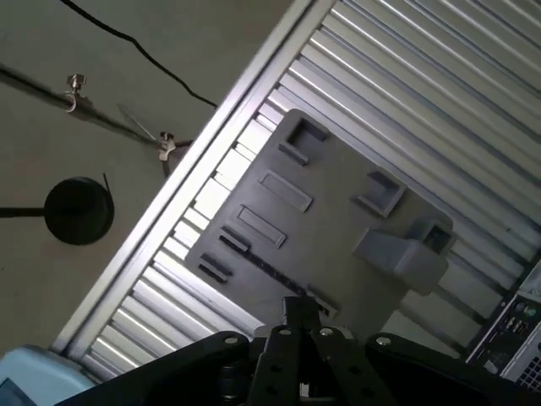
Operator: What's the depth to the floor located at 77,127? Use a full sentence.
Robot: The camera sees the floor located at 77,127 at a depth of 115.4 cm.
Operator: Camera-to-pixel 377,216 range? Use a full sentence.
Robot: The distance between the lens and pixel 377,216 is 35.5 cm.
Operator: Does pixel 35,222 fall at a range of less than 300 cm from the camera? Yes or no?
Robot: yes
